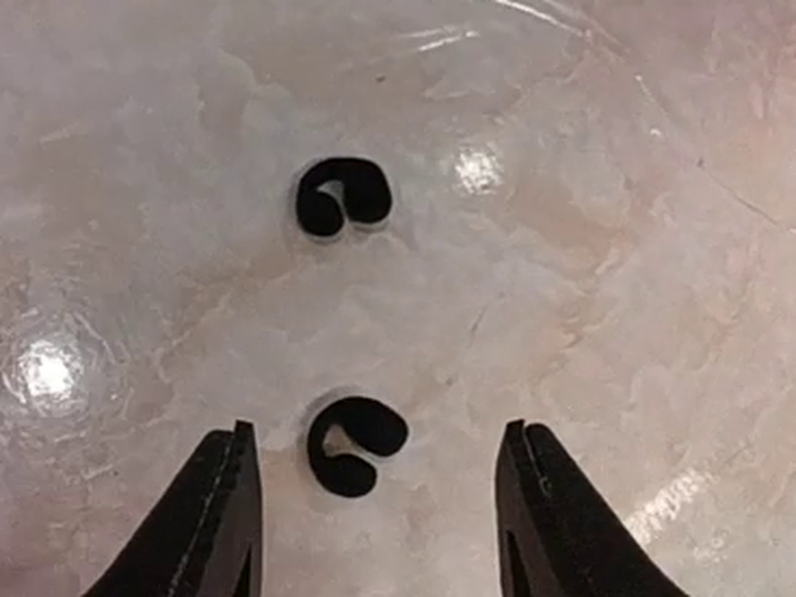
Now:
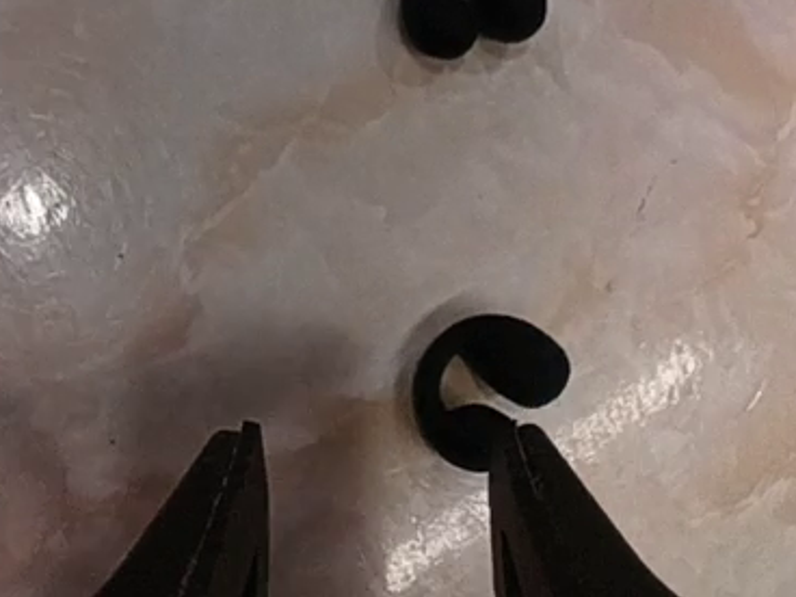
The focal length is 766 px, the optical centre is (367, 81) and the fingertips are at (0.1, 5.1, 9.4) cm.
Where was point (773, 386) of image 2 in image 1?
[594, 453]
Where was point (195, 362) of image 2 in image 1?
[169, 424]
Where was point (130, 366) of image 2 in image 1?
[128, 425]
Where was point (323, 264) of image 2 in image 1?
[247, 366]
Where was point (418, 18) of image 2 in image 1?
[305, 212]
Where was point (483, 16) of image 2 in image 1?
[349, 208]
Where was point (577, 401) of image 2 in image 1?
[425, 458]
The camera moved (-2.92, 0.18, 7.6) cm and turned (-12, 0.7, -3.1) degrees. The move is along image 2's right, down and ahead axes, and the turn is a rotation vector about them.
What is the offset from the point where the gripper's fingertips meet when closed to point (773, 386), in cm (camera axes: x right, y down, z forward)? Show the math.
Same point in image 1: (594, 453)
Lens distortion: too large to triangulate
Estimated depth ≈ 14.1 cm
Right of the camera ≈ 8.8 cm
Down from the camera ≈ 6.6 cm
Offset = (right, down, depth) - fingertips = (8.8, 6.6, 14.1) - (0.1, 5.1, 9.4) = (8.7, 1.5, 4.7) cm
Between the fingers? no
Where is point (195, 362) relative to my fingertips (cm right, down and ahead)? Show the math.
Same point in image 1: (169, 424)
Lens distortion: too large to triangulate
Estimated depth ≈ 11.1 cm
Right of the camera ≈ -2.7 cm
Down from the camera ≈ 4.3 cm
Offset = (right, down, depth) - fingertips = (-2.7, 4.3, 11.1) - (0.1, 5.1, 9.4) = (-2.8, -0.8, 1.7) cm
Between the fingers? no
